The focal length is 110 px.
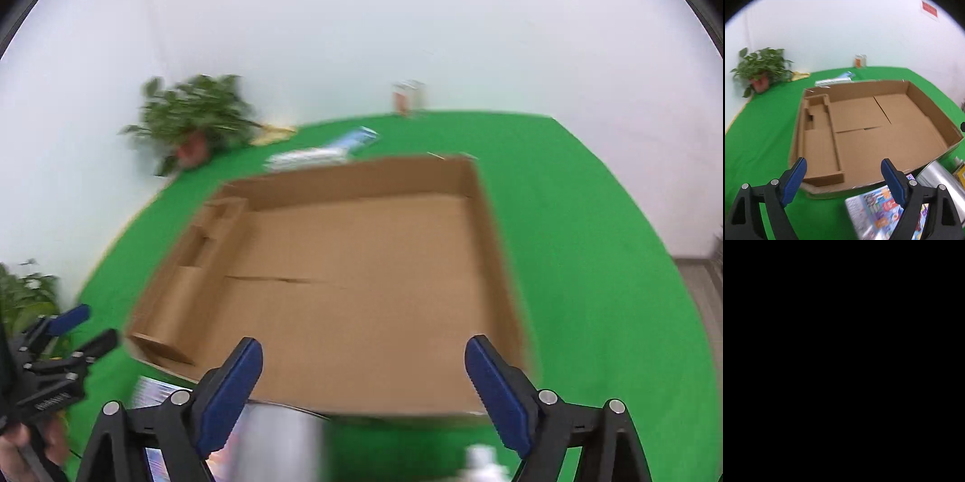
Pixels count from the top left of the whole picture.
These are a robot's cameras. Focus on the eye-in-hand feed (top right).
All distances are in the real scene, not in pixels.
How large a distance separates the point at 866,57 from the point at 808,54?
470mm

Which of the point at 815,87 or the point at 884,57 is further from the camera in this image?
the point at 884,57

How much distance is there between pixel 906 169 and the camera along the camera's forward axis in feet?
0.755

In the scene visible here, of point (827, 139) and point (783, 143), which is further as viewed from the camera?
point (783, 143)

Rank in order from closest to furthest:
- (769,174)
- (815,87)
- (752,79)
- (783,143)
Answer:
(769,174) < (783,143) < (815,87) < (752,79)

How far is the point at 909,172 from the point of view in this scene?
163mm

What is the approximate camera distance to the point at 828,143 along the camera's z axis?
0.802ft

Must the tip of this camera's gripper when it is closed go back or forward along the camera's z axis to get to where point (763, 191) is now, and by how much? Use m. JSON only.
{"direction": "back", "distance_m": 0.077}

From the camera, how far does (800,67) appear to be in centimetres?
80.3

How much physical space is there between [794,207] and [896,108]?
0.450 meters

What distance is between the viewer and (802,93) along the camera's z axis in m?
0.561

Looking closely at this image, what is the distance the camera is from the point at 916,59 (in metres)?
0.855

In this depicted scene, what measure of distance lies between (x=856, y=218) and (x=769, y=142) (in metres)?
0.351

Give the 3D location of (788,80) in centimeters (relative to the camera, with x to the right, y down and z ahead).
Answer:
(-42.5, -31.1, 75.1)

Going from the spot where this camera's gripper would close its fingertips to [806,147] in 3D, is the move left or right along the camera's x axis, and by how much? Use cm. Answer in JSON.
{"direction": "left", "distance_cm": 8.4}

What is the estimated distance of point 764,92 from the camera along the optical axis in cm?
67.3

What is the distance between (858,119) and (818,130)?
14.4cm

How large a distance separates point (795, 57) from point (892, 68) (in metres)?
0.813

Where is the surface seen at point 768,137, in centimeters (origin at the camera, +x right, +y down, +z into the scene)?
(-27.5, 5.9, 33.8)

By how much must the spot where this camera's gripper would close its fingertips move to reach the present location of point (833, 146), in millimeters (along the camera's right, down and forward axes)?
(-21, 13, 107)

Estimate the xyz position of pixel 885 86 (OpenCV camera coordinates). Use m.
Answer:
(0.164, -0.139, 0.433)

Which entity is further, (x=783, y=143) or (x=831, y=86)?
(x=831, y=86)

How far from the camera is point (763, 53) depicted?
0.531 m

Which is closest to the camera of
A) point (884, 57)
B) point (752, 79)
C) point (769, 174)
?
point (769, 174)

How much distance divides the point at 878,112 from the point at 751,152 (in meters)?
0.479

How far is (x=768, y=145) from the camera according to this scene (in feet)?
1.019

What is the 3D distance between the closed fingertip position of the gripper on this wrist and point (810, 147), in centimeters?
13.6
